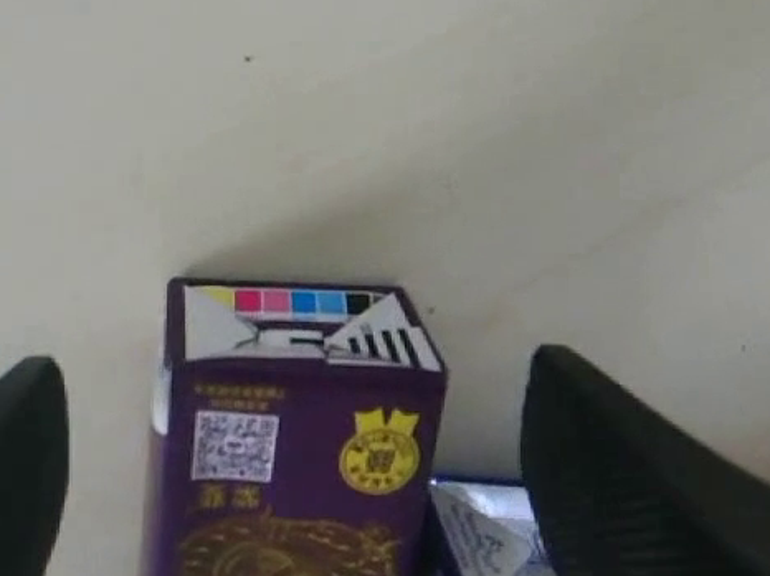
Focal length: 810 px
to reach the blue-and-white carton near (484, 557) the gripper should move how much each direction in its frame
3.6cm right, 5.0cm down, 2.2cm forward
In the gripper's camera frame: up or down to point at the dark purple drink carton near (294, 476)?
down
